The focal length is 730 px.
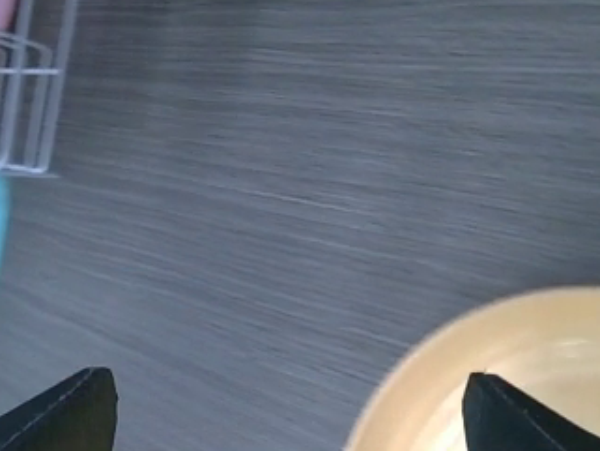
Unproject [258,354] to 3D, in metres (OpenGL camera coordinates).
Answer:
(-0.020, -0.063, -0.355)

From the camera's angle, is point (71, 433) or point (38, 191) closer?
point (71, 433)

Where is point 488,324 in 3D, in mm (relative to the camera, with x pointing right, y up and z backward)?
(66, -35, -252)

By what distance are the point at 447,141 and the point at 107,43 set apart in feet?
0.835

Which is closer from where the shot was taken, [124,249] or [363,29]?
[363,29]

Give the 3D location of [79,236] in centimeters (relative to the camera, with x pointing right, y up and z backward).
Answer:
(-13.9, -0.8, -46.1)

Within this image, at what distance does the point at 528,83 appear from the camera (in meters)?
0.289

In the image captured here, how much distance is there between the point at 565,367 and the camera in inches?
9.62

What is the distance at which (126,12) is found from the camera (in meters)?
0.460

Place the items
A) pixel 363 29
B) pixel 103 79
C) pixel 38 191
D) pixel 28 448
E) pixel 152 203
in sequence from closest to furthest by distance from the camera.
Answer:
1. pixel 28 448
2. pixel 363 29
3. pixel 152 203
4. pixel 103 79
5. pixel 38 191

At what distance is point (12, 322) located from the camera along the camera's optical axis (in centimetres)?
49.8

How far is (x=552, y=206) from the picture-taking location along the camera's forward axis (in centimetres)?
27.6

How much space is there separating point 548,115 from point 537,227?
43 millimetres

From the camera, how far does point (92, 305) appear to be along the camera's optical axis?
0.444 m

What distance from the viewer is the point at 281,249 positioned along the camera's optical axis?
356 millimetres

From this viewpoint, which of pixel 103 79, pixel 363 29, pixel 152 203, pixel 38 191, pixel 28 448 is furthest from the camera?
pixel 38 191

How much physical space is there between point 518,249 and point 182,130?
0.209 meters

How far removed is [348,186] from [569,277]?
109mm

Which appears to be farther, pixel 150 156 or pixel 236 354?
pixel 150 156

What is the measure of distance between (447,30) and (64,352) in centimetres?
30.0

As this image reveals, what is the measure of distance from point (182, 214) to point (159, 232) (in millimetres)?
20

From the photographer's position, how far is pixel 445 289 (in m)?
0.298

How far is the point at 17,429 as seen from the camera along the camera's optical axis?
0.338ft
